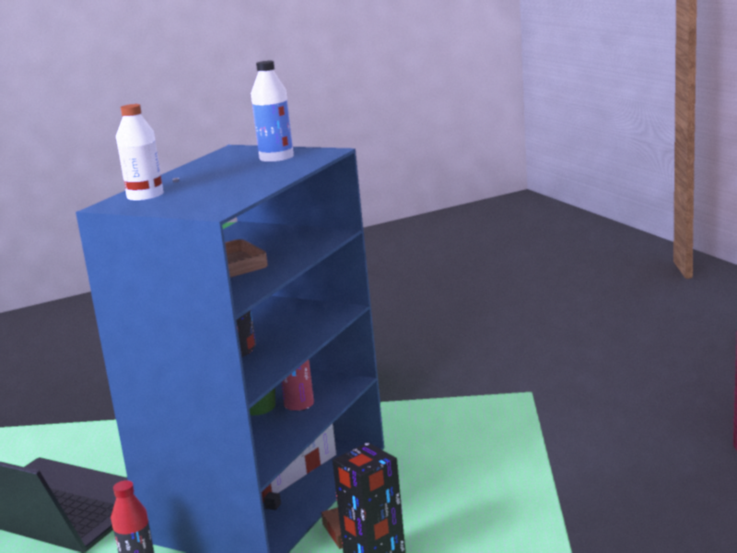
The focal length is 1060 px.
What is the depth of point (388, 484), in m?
1.618
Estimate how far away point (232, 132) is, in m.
5.313
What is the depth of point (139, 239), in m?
1.571
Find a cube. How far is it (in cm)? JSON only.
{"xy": [272, 500], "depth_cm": 185.0}
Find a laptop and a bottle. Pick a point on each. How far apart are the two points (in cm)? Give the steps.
Laptop: at (42, 510), depth ≈ 175.4 cm
Bottle: at (138, 155), depth ≈ 162.0 cm
Difference in the image plane ≈ 60.0 cm
Depth difference = 175.4 - 162.0 = 13.4 cm
Total distance = √(difference in the image plane² + depth difference²) = √(60.0² + 13.4²) = 61.5 cm
